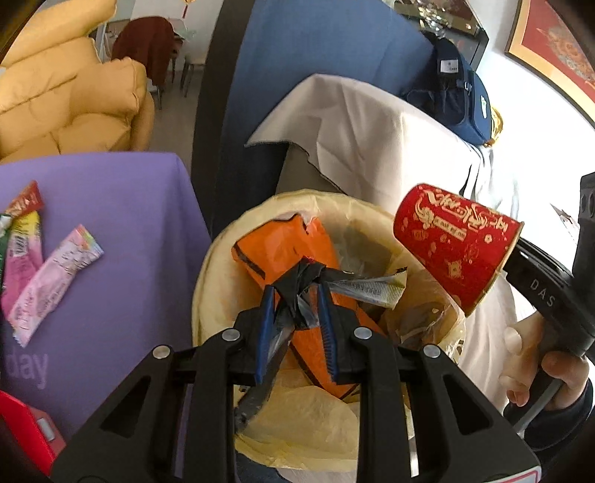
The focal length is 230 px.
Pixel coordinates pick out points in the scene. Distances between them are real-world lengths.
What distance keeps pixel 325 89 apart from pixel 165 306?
1.458 ft

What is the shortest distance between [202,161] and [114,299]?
2.085ft

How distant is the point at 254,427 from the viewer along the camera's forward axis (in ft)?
0.321

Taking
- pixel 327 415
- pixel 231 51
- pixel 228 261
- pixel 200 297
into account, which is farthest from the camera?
pixel 231 51

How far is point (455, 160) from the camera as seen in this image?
462 mm

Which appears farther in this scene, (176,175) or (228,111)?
(228,111)

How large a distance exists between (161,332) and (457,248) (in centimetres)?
20.1

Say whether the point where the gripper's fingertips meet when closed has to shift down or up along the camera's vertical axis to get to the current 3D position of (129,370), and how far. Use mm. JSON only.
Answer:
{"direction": "down", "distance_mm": 53}

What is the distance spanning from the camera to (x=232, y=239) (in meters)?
0.181

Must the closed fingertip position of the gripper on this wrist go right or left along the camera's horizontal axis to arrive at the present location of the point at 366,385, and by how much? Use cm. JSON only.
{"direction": "right", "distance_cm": 2.1}

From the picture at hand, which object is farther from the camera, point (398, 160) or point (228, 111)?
point (228, 111)

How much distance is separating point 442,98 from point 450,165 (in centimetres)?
21.7

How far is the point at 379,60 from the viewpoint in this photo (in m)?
0.434

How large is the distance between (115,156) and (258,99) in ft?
1.014

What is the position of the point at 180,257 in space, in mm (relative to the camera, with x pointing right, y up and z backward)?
(-117, -21, -212)

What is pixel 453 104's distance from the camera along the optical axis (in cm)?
44.1

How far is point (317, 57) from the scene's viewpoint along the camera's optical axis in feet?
1.246

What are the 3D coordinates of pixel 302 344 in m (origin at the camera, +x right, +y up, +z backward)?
(0.005, -0.070, -0.136)

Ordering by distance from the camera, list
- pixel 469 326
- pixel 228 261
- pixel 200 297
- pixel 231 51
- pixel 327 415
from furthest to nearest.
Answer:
pixel 231 51, pixel 469 326, pixel 228 261, pixel 200 297, pixel 327 415

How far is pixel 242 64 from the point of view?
336mm

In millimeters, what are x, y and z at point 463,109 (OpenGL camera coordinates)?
(461, 350, -422)

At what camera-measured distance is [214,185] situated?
54.6 cm

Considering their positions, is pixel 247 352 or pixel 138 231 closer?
pixel 247 352

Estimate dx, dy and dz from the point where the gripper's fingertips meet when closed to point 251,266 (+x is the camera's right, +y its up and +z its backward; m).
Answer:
(-0.028, 0.015, -0.017)

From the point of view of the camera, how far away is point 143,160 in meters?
0.239

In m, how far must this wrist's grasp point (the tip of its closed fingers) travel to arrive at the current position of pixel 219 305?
0.053

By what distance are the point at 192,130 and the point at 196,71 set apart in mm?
1844
